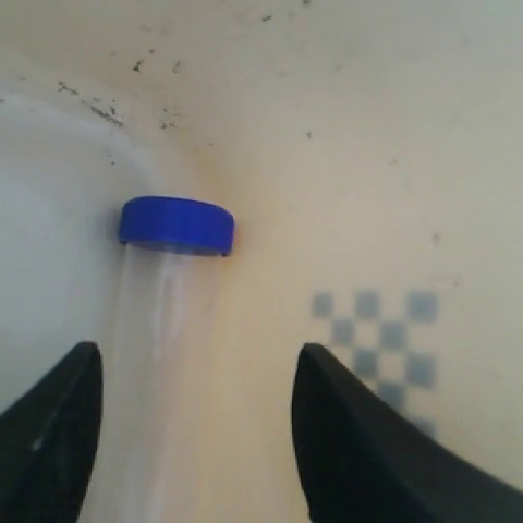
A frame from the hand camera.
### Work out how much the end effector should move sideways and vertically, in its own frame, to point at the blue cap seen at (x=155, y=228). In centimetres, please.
The gripper should go 1.3 centimetres to the left and 2.2 centimetres up.

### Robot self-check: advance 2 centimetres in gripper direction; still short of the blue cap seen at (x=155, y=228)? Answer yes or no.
Yes

